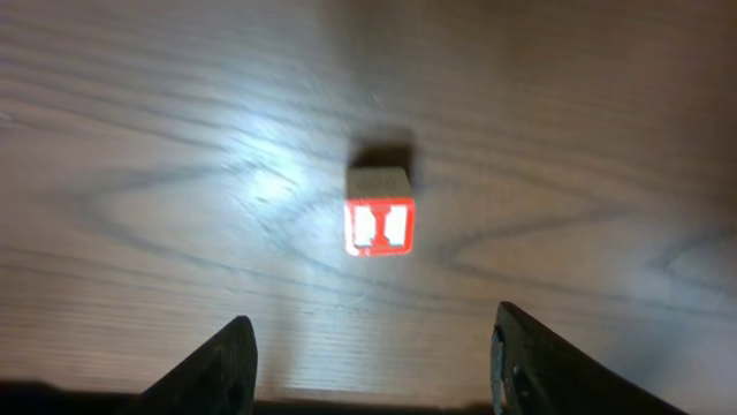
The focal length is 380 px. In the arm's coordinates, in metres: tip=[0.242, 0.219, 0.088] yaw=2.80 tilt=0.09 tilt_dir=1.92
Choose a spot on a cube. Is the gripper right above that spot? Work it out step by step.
Cube: pixel (380, 202)
Where the gripper would land: (356, 209)
Offset right in the image ~ 0.010 m
Offset up in the image ~ 0.004 m
Image right, in the arm's axes = (cos(yaw), sin(yaw)) = (cos(2.80), sin(2.80)) = (-0.942, 0.335)
Image up, in the arm's axes = (-sin(yaw), cos(yaw)) = (-0.335, -0.942)
Move = offset right * image right + offset up * image up = 0.010 * (-0.942, 0.335) + 0.004 * (-0.335, -0.942) = (-0.011, 0.000) m
Goal = tip + move = (0.242, 0.219) + (-0.011, 0.000) = (0.231, 0.219) m
Distance to move = sqrt((-0.011)**2 + 0.000**2) = 0.011 m
Lined up (within 0.02 m)? 0.011 < 0.02, so yes
